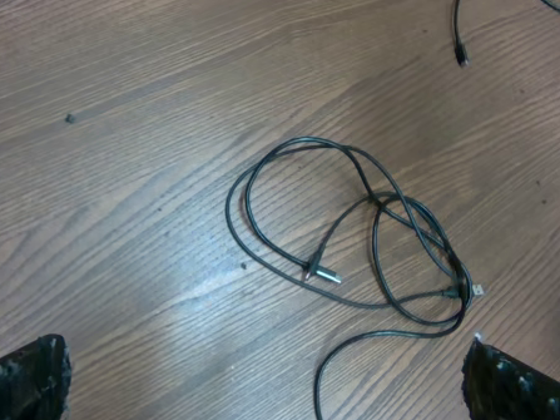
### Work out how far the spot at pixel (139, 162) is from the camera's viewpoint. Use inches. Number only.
16.2

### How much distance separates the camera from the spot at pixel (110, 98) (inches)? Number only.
16.5

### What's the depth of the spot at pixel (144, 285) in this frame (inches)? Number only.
15.1

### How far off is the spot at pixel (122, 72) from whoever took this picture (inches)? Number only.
16.9

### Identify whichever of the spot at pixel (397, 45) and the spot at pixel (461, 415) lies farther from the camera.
spot at pixel (397, 45)

